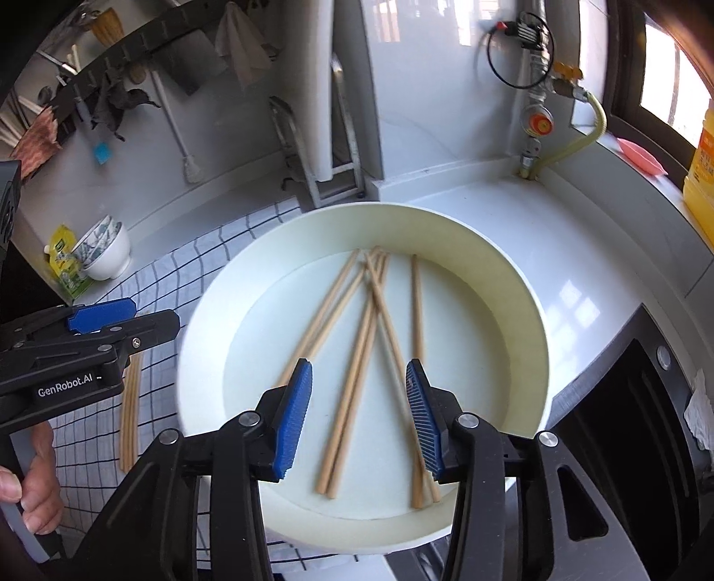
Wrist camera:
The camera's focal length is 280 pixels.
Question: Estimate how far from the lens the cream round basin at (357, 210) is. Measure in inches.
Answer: Its depth is about 10.5in.

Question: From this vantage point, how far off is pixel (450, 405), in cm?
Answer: Pixel (450, 405) sits about 8.4cm away.

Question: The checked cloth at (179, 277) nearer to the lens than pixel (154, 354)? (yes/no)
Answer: no

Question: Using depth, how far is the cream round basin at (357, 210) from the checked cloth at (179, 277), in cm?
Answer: Looks like 30.0cm.

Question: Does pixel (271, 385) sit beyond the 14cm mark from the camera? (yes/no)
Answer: yes

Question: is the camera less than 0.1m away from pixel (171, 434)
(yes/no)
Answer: yes

